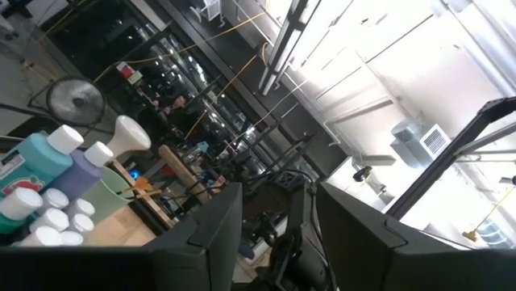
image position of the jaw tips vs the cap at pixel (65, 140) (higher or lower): lower
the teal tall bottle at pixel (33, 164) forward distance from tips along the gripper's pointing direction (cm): 14.9
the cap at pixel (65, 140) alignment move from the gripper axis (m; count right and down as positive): -0.226, 0.034
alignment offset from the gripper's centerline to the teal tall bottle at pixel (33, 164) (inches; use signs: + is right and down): -9.7, 2.1
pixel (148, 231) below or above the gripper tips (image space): below
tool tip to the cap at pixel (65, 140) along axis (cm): 17.5
